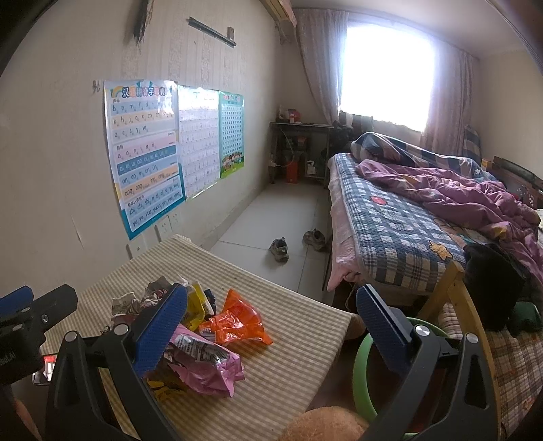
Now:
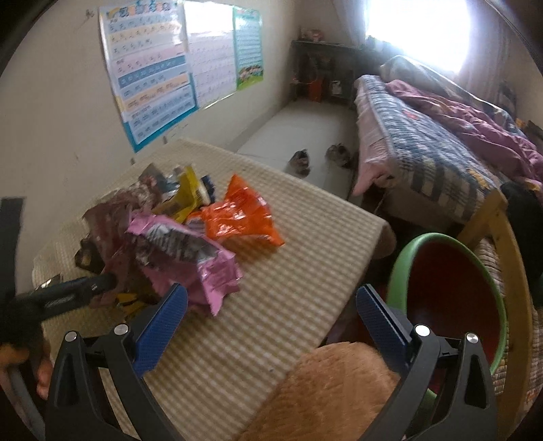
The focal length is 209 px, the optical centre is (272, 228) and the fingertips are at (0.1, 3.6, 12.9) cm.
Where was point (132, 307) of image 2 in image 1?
[160, 390]
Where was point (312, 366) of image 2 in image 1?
[301, 424]
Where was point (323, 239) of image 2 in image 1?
[303, 336]
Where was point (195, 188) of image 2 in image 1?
[202, 303]
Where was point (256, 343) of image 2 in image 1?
[259, 413]
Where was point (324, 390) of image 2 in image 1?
[311, 437]
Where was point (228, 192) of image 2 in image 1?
[226, 303]
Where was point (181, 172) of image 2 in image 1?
[190, 290]
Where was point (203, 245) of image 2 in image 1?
[217, 350]
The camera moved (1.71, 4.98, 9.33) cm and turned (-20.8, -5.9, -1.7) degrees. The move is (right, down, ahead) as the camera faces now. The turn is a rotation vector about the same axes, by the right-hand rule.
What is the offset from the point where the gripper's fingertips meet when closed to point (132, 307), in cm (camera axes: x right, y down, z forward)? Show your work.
Match in image 1: (160, 390)
Lens distortion: too large to triangulate
Estimated depth ~ 18.5 cm
Right of the camera ~ -15.7 cm
Down from the camera ~ 8.9 cm
Offset = (right, down, depth) - fingertips = (-15.7, 8.9, 18.5) - (0.1, 3.6, 12.9) = (-15.8, 5.3, 5.6) cm
Would the fingertips close on that exact spot? no
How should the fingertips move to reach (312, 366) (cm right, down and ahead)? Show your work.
Match in image 1: (301, 424)
Lens distortion: too large to triangulate
Estimated depth ~ 15.4 cm
Right of the camera ~ 3.6 cm
Down from the camera ~ 12.3 cm
Offset = (right, down, depth) - fingertips = (3.6, 12.3, 15.4) - (0.1, 3.6, 12.9) = (3.5, 8.7, 2.5) cm
Would the fingertips close on that exact spot? no
